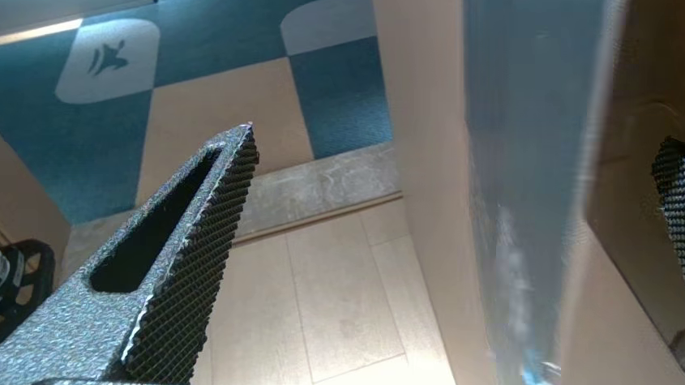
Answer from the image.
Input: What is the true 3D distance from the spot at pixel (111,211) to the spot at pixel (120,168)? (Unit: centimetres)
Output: 20.5 centimetres
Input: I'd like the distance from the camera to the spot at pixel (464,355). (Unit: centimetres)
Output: 77.3 centimetres
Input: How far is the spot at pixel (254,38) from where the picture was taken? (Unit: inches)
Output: 86.6 inches
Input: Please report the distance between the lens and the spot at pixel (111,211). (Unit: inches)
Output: 62.5 inches
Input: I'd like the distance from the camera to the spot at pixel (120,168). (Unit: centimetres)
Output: 174.0 centimetres
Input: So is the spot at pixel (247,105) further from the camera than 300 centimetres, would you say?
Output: no
